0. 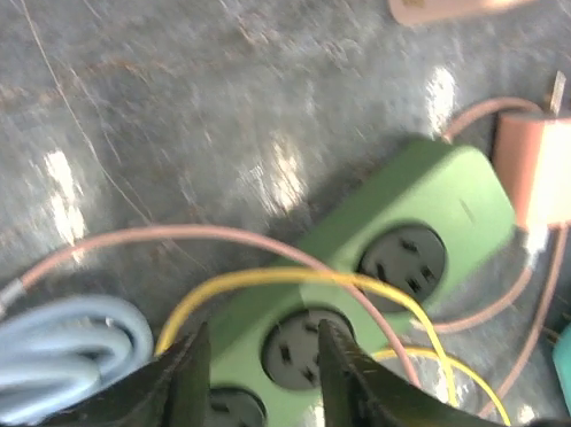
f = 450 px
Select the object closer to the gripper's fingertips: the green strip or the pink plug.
The green strip.
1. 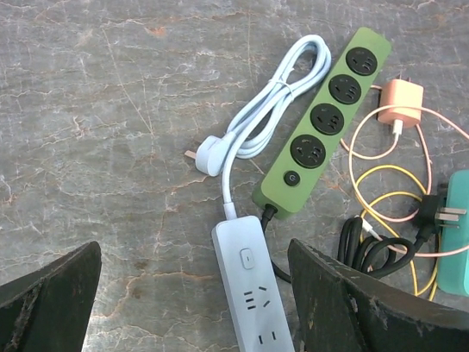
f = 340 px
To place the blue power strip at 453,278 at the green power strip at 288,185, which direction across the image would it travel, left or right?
Left.
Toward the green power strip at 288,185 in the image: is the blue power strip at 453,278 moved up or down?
Up.
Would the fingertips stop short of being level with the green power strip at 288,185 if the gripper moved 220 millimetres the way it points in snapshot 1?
Nope.
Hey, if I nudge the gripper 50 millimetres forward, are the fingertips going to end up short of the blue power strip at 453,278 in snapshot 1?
Yep.
